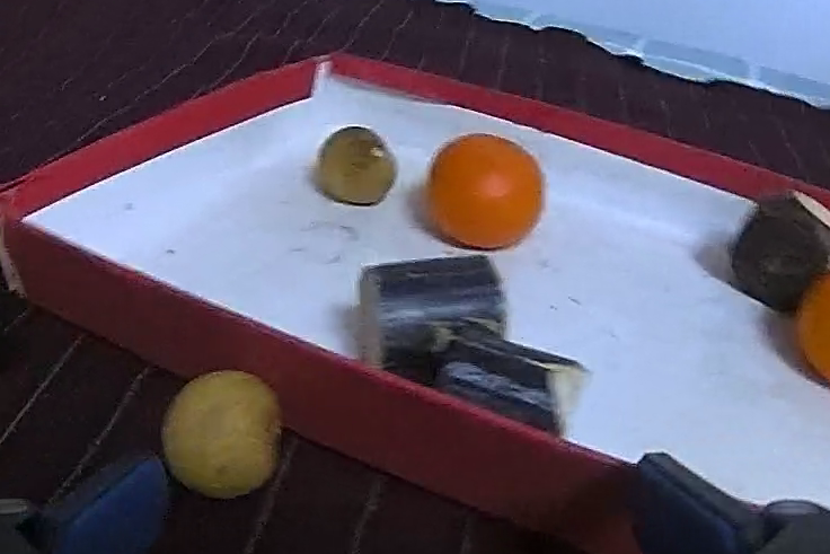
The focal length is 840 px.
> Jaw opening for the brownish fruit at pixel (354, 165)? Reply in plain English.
Measured across, the brownish fruit at pixel (354, 165) comes to 3.1 centimeters.
